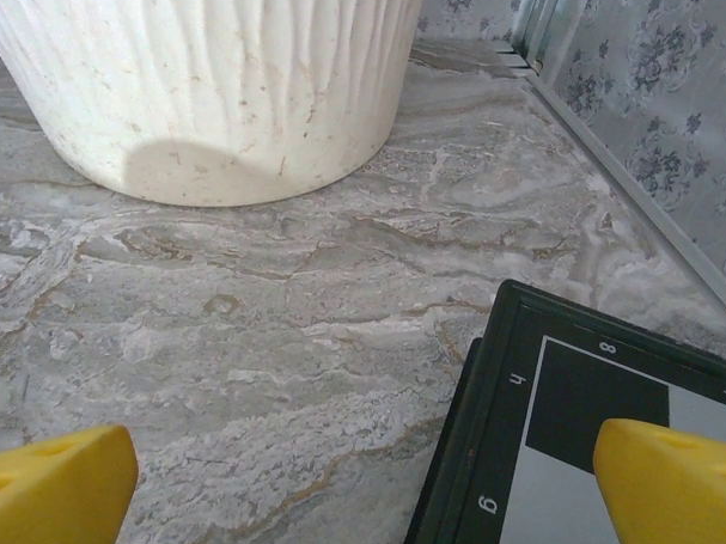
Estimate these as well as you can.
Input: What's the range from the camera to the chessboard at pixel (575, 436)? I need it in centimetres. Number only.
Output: 13.5
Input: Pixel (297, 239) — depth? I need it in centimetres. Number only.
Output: 23.2
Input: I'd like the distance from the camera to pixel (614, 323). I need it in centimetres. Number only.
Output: 15.9
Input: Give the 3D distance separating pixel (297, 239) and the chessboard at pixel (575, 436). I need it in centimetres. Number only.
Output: 15.0
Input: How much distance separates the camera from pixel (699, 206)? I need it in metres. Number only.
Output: 0.298
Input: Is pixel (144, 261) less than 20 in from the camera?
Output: yes
